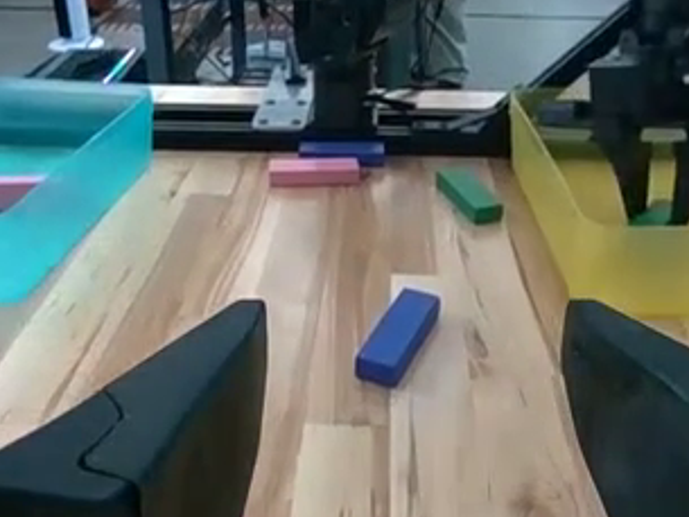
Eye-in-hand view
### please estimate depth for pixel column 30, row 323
roughly 0.454 metres

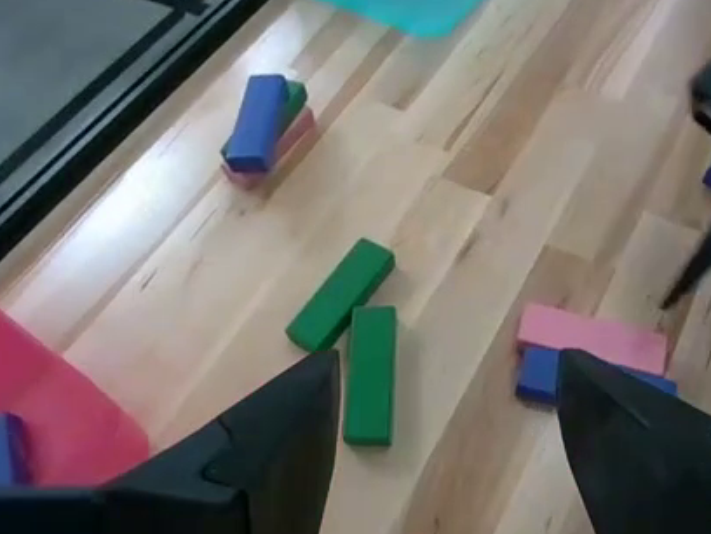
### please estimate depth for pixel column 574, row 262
roughly 0.322 metres

